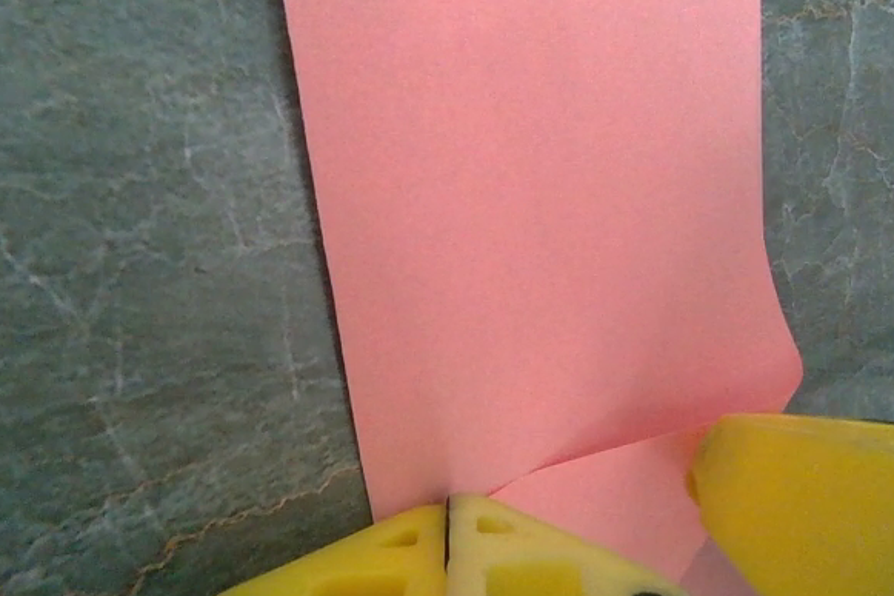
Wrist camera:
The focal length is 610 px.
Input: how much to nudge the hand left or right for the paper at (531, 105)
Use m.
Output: 0.011 metres to the right
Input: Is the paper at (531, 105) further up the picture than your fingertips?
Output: yes
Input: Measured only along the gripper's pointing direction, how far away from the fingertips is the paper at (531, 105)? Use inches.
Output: 1.1 inches
